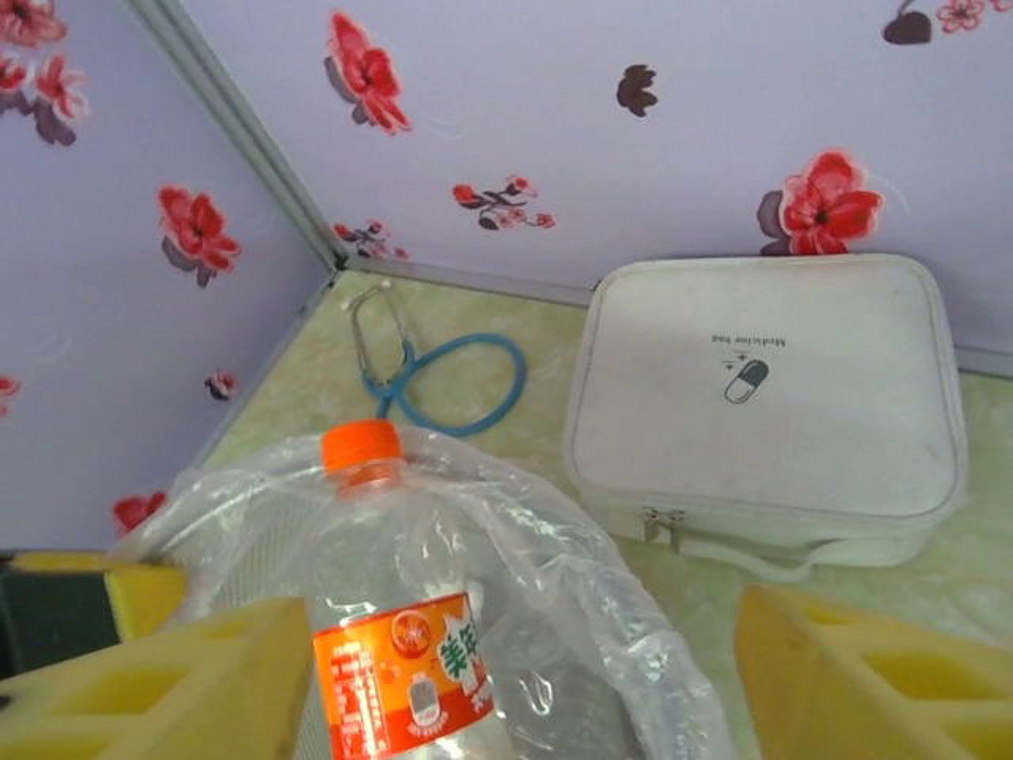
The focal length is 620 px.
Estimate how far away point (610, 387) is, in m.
0.48
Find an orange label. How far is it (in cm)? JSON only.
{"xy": [396, 665], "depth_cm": 19.4}
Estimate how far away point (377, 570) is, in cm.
22.1
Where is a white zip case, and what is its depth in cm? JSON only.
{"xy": [768, 402], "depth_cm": 43.1}
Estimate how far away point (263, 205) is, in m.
0.76
